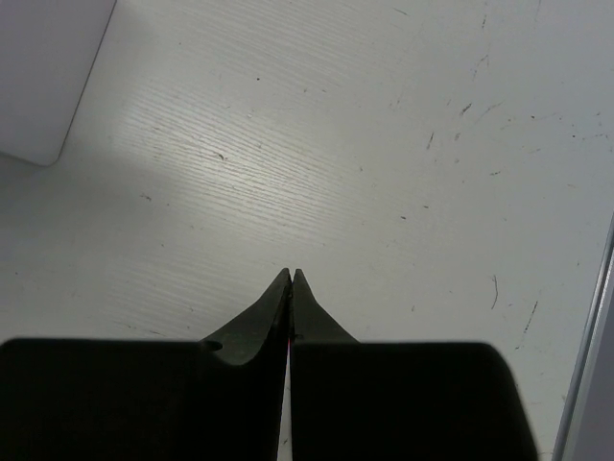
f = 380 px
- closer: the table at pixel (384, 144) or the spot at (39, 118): the spot at (39, 118)
